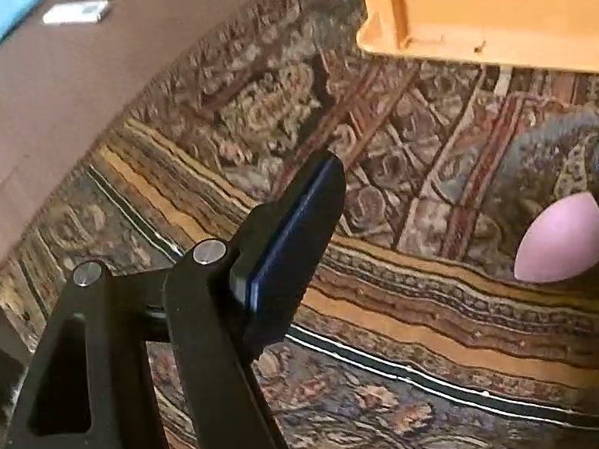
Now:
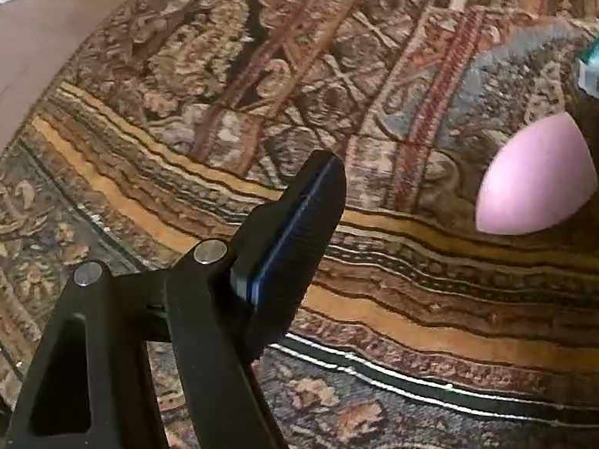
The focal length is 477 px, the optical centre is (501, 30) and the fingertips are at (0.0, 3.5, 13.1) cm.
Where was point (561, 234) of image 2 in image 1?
[578, 283]
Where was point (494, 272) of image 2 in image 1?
[525, 310]
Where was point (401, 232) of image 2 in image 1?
[453, 276]
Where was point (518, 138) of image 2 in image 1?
[549, 208]
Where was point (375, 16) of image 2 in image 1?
[430, 95]
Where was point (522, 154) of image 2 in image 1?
[551, 221]
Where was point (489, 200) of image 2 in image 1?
[524, 255]
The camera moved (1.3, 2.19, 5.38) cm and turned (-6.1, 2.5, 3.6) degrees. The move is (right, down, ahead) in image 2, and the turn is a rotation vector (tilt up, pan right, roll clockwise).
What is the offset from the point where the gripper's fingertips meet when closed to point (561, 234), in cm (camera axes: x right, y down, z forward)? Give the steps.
In image 1: (578, 283)
Lens distortion: too large to triangulate
Depth ≈ 17.3 cm
Right of the camera ≈ 2.3 cm
Down from the camera ≈ 8.0 cm
Offset = (right, down, depth) - fingertips = (2.3, 8.0, 17.3) - (0.0, 3.5, 13.1) = (2.3, 4.5, 4.2) cm
Between the fingers? no
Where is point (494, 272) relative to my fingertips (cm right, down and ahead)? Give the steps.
In image 1: (525, 310)
Lens distortion: too large to triangulate
Depth ≈ 16.2 cm
Right of the camera ≈ -0.3 cm
Down from the camera ≈ 9.1 cm
Offset = (right, down, depth) - fingertips = (-0.3, 9.1, 16.2) - (0.0, 3.5, 13.1) = (-0.3, 5.6, 3.1) cm
Between the fingers? no
